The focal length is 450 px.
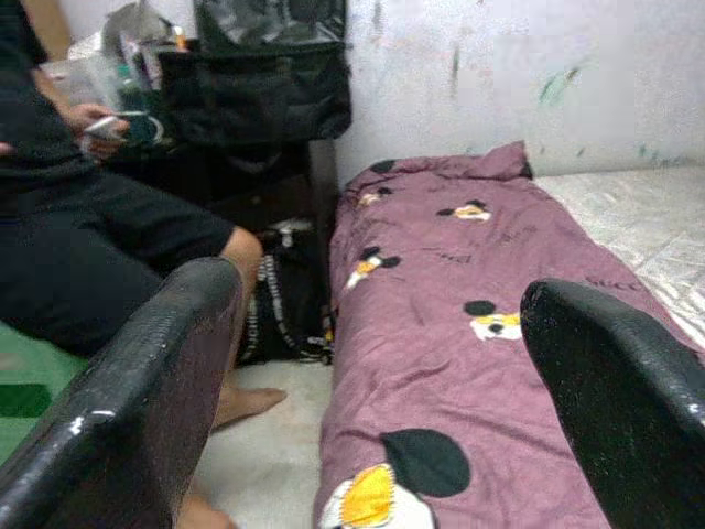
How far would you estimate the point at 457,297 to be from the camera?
2.599ft

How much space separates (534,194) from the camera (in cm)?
116.7

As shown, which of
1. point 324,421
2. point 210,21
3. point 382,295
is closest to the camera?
point 324,421

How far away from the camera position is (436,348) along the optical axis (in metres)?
0.668

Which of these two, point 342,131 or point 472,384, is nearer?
point 472,384

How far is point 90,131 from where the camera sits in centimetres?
87.5

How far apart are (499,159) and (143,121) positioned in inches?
38.81

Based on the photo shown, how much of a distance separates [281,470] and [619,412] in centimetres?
102.5

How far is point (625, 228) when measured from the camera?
1.008m

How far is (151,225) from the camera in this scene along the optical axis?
86.9cm

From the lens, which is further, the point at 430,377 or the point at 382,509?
the point at 430,377

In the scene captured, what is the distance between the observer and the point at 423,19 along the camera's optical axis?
1.257 m

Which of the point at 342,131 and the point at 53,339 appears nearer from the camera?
the point at 53,339

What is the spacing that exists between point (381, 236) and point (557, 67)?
773 millimetres

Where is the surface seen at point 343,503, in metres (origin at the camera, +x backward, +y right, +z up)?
(-0.495, -0.013, -0.261)

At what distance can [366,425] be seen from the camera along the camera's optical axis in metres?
0.552

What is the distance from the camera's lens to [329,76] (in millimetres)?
1016

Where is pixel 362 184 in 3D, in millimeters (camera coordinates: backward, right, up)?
(-1358, 24, 245)

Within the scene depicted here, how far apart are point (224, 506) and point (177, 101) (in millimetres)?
881

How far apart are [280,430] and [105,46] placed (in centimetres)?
108.2

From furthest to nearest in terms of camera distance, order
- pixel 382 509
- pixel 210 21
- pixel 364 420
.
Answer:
1. pixel 210 21
2. pixel 364 420
3. pixel 382 509

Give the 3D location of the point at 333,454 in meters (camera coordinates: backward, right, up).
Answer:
(-0.574, -0.028, -0.241)

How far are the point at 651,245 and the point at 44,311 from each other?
1120mm
